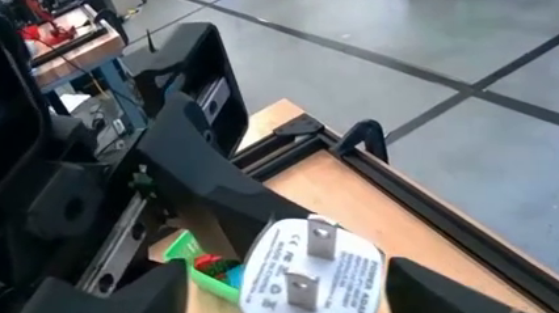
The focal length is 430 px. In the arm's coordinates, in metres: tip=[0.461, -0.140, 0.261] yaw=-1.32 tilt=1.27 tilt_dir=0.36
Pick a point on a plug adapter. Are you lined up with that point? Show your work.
Plug adapter: pixel (311, 287)
Where the gripper would land if lowered straight down: (294, 278)
Offset right in the image ≈ 0.006 m
Offset up in the image ≈ -0.013 m
Image right, in the arm's axes = (cos(yaw), sin(yaw)) = (cos(-1.32), sin(-1.32)) = (0.248, -0.969)
Image up, in the arm's axes = (-sin(yaw), cos(yaw)) = (0.969, 0.248)
Move = offset right × image right + offset up × image up = 0.006 × (0.248, -0.969) + (-0.013) × (0.969, 0.248) = (-0.011, -0.009) m
New position = tip + move = (0.461, -0.140) + (-0.011, -0.009) = (0.450, -0.149) m
Length of the move = √((-0.011)² + (-0.009)²) = 0.014 m
Lined up (within 0.02 m)? 0.014 < 0.02, so yes
